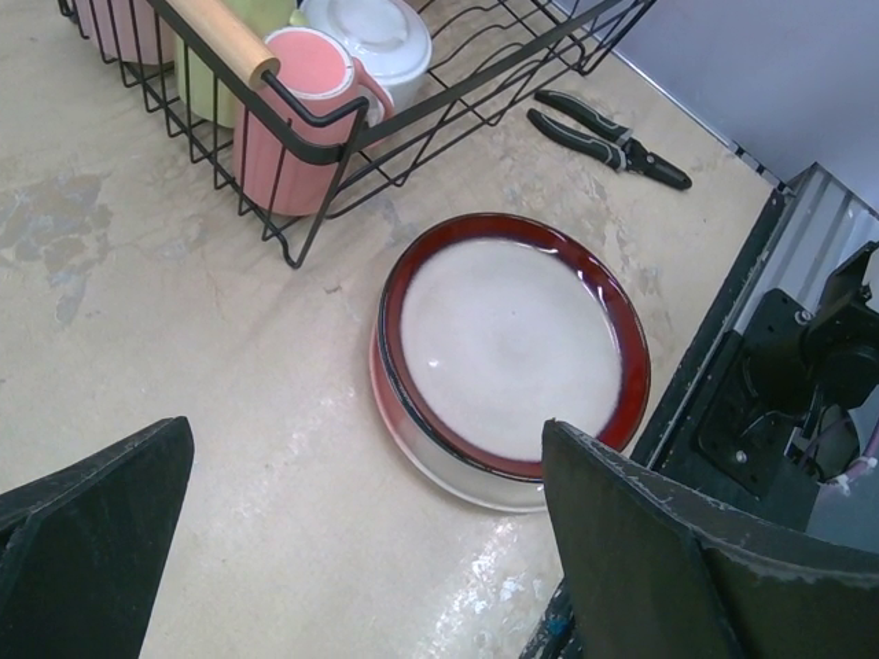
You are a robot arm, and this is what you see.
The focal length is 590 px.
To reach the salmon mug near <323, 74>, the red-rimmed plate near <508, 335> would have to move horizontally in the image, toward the left.
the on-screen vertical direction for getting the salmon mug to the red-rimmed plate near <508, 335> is down
